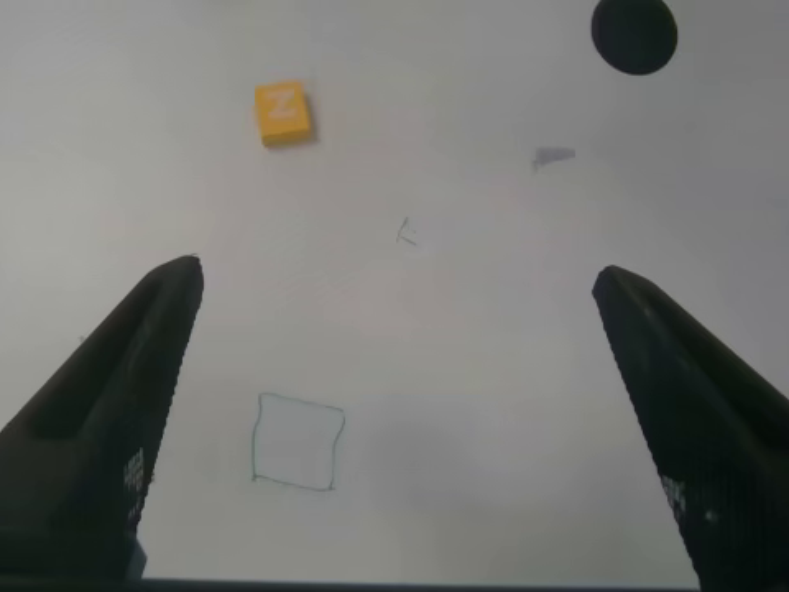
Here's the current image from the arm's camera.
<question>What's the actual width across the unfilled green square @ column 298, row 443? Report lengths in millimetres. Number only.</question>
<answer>47</answer>
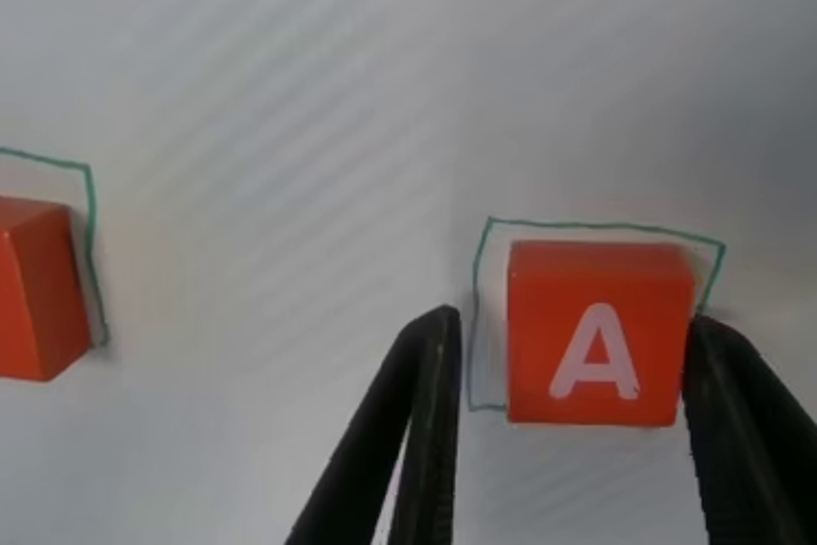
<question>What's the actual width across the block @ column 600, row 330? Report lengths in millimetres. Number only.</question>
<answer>28</answer>
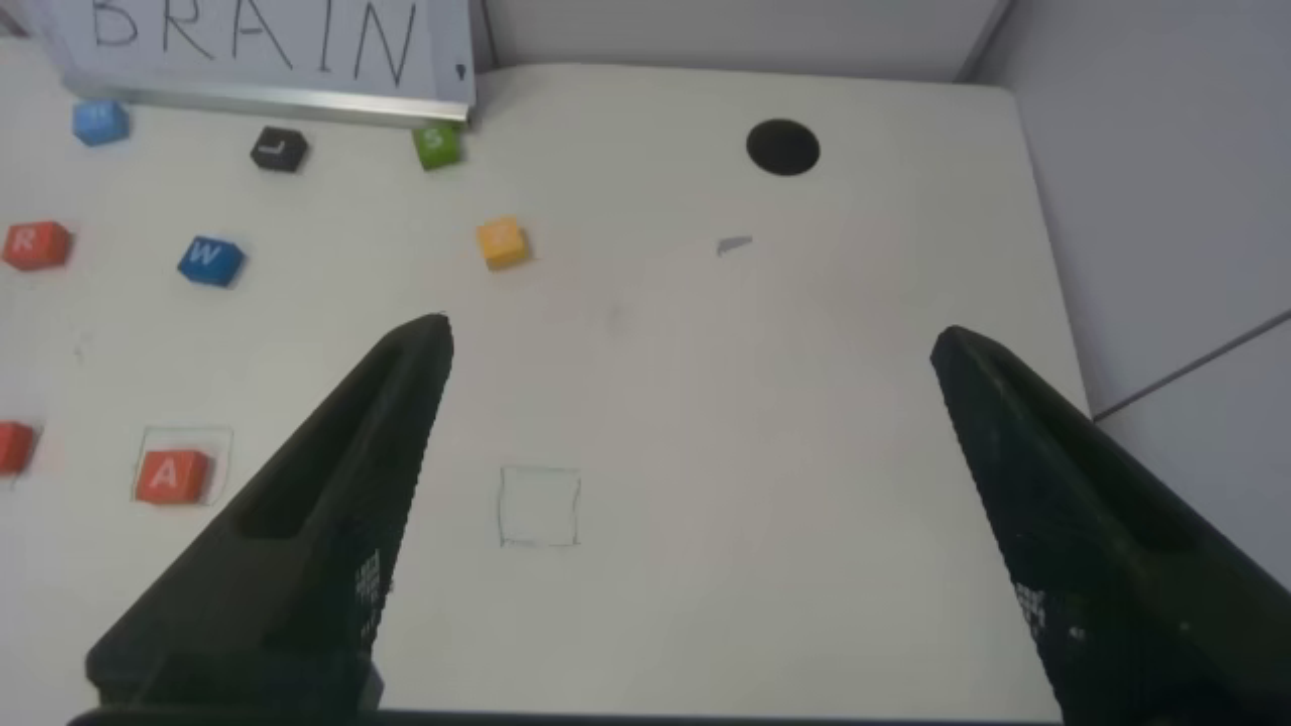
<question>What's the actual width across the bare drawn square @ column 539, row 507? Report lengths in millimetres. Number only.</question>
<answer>50</answer>
